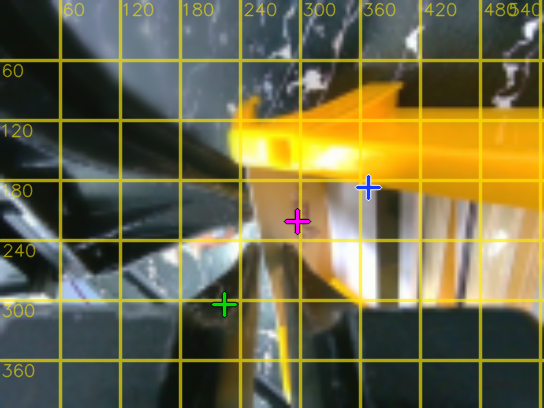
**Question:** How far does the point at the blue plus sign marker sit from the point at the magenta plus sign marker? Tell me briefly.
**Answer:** 0.034 metres or so.

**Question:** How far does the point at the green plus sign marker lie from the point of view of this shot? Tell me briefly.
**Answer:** Somewhere near 0.080 metres.

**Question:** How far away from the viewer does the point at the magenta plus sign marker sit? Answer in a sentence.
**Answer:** That's 0.148 metres.

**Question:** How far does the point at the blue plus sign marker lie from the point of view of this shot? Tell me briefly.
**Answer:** Roughly 0.142 metres.

